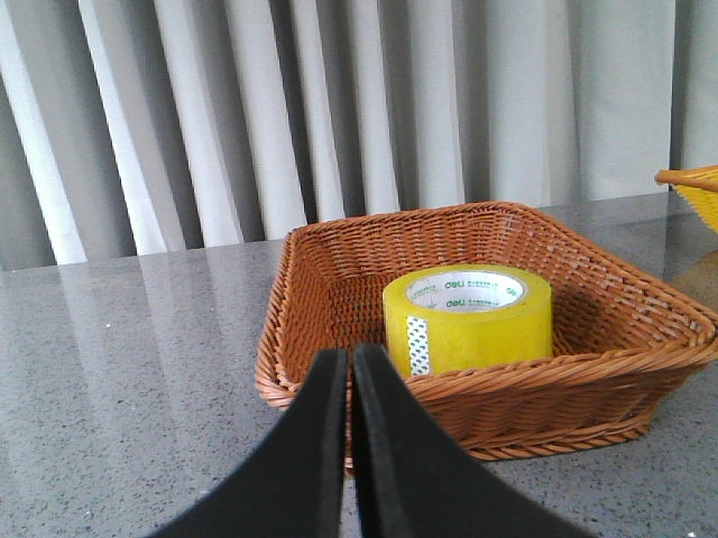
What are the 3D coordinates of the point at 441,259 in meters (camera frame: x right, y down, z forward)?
(0.083, 0.015, 0.558)

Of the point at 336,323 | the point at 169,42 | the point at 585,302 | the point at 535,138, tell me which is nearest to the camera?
the point at 585,302

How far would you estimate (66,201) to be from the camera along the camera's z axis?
728 mm

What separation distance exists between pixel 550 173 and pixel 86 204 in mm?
640

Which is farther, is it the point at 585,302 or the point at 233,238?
the point at 233,238

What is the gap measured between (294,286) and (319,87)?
15.38 inches

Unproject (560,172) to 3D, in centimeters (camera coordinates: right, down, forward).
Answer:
(28.4, -10.2, 78.3)

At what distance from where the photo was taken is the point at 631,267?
0.365 metres

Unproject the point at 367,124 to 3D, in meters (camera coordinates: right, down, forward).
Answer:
(0.010, -0.162, 0.748)

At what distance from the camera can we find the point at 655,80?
0.730 meters

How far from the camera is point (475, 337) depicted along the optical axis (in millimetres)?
313

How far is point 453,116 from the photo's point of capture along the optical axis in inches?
29.31

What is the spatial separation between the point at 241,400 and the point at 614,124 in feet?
2.071

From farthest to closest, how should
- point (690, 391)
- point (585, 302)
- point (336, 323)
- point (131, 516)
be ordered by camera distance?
point (336, 323) → point (585, 302) → point (690, 391) → point (131, 516)

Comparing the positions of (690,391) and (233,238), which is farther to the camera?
(233,238)

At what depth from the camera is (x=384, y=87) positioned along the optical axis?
73.3cm

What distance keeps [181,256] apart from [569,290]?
1.664 ft

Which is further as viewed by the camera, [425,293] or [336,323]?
[336,323]

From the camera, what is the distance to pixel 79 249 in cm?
75.1

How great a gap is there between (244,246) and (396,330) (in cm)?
44.3

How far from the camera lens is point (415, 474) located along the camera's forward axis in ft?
0.223

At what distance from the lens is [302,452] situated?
0.244ft

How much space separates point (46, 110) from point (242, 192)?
26.0cm
